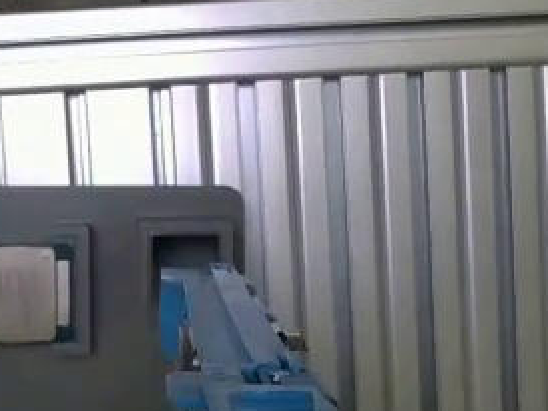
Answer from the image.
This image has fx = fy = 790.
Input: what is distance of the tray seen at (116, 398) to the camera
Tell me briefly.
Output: The range from the camera to the tray seen at (116, 398) is 35.5 cm.
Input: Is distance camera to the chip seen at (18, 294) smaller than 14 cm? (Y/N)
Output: N.
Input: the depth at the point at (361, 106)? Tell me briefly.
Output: In camera coordinates, the point at (361, 106) has a depth of 37.9 cm.
